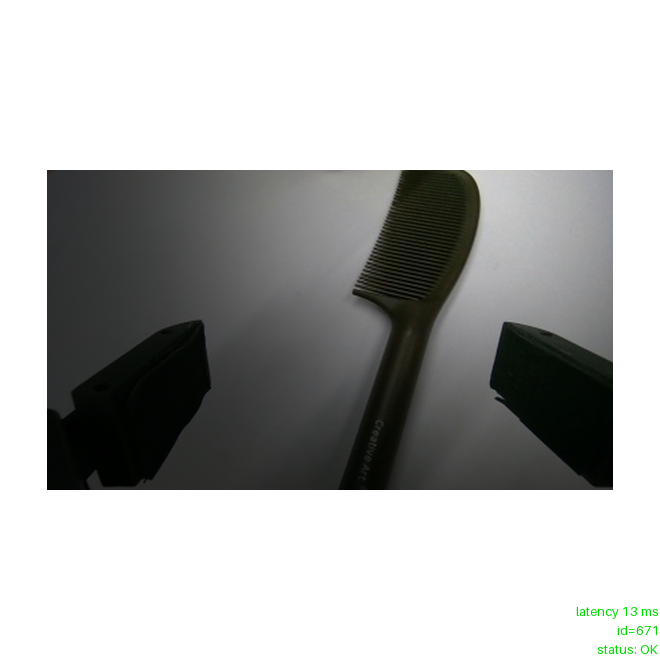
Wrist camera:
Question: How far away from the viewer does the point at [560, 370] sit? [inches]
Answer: Around 2.6 inches.

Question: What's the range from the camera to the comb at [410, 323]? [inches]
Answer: The depth is 5.7 inches.

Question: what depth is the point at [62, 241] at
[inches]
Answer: The camera is 7.9 inches from the point at [62, 241].

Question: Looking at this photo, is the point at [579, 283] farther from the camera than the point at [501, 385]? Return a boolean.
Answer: true

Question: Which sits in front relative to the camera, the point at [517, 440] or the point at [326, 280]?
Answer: Looks like the point at [517, 440].

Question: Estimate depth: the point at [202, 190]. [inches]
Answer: About 8.0 inches.

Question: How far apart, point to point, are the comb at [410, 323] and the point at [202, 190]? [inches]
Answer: roughly 6.8 inches

